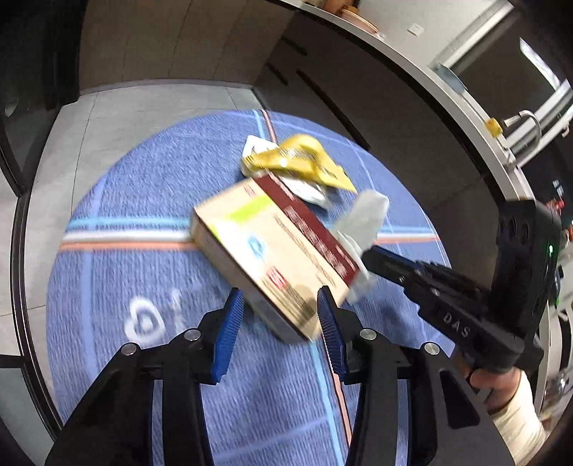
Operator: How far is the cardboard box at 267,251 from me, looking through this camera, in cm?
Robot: Roughly 12.7 cm.
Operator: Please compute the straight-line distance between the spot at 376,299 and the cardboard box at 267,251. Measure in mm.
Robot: Roughly 134 mm.
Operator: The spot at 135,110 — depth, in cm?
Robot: Somewhere near 81.1 cm.
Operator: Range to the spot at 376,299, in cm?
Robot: Roughly 19.8 cm from the viewpoint.
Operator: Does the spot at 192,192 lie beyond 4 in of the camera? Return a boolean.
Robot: True
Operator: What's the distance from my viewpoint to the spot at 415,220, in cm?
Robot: I'd estimate 32.0 cm.
